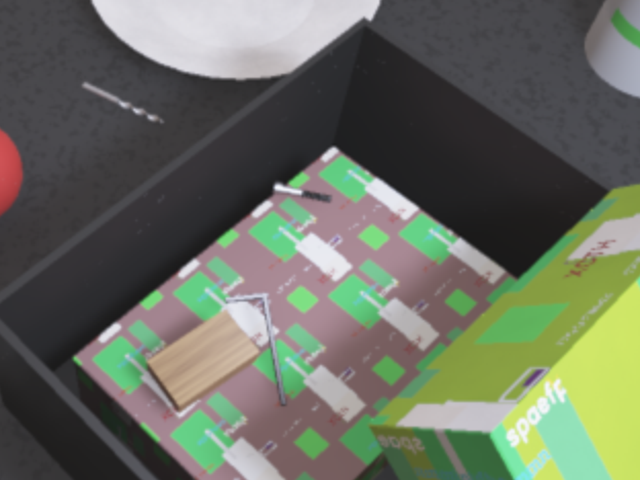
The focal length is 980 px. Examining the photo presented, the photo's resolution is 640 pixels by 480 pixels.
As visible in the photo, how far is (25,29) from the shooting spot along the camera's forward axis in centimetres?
74.2

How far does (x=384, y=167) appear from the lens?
27.21 inches

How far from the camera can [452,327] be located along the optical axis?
581 mm

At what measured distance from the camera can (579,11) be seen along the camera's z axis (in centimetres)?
83.1

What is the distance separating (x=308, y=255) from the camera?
596 mm

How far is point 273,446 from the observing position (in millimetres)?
523

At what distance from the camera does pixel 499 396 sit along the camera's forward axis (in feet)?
1.294
